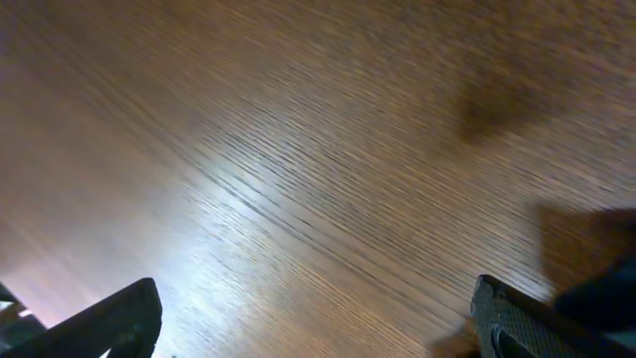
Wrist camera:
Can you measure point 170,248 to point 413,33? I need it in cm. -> approx 20.7 cm
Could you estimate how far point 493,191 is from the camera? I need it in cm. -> The camera is 11.7 cm from point 493,191.
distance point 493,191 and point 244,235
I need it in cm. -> roughly 13.1 cm
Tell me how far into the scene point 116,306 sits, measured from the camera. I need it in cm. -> About 7.5 cm.
